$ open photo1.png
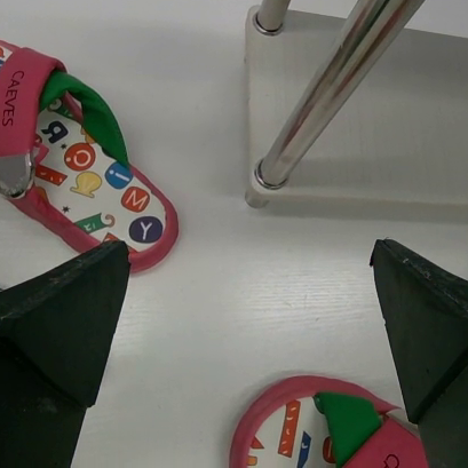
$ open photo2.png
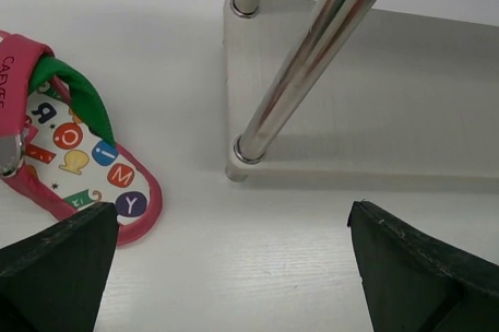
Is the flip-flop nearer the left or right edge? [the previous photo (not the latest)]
left
